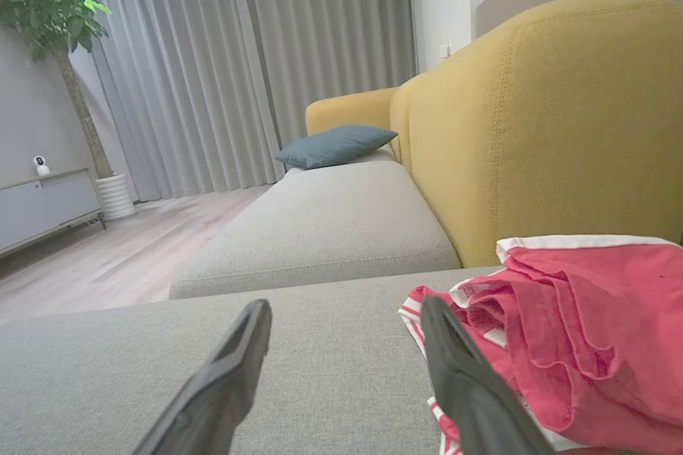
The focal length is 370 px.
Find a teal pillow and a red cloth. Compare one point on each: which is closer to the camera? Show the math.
Teal pillow: at (335, 147), depth: about 172.2 cm
Red cloth: at (647, 368), depth: about 19.0 cm
Compare the depths: 19.0 < 172.2
Answer: red cloth
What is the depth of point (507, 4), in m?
1.187
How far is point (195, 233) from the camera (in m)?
2.430
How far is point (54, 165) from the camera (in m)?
2.869
